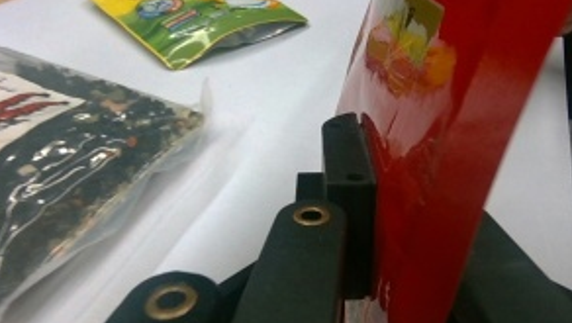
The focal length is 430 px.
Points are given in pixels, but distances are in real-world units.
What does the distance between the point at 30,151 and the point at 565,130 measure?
358 millimetres

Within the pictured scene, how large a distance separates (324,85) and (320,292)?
0.30 m

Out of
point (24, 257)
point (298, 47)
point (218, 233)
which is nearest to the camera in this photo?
point (24, 257)

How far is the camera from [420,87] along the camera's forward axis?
0.07 m

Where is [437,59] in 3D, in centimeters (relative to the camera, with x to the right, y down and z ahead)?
(2.2, -1.5, 6.0)

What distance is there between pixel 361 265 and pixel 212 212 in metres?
0.17

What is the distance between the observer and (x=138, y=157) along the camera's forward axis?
242 mm

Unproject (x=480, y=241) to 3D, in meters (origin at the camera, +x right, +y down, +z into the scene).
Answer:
(0.034, 0.014, 0.070)

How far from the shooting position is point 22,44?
36.9 cm

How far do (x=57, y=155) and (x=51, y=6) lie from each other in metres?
0.26

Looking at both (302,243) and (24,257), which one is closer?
(302,243)

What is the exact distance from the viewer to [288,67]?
36.0 cm

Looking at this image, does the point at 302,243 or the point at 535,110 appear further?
the point at 535,110

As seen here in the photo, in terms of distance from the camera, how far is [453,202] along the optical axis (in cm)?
5.5

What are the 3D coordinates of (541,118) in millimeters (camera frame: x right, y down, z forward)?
(206, -35, 322)

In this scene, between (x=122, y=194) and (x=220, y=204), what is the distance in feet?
0.17

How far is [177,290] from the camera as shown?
0.213 ft

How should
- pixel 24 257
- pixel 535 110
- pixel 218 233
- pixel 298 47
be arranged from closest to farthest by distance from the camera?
pixel 24 257, pixel 218 233, pixel 535 110, pixel 298 47

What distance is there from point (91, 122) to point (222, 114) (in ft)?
0.29

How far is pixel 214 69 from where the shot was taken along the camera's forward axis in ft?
1.16

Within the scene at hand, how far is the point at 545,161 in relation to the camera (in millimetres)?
283

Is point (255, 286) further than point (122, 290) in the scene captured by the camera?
No

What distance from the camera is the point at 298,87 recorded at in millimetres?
339
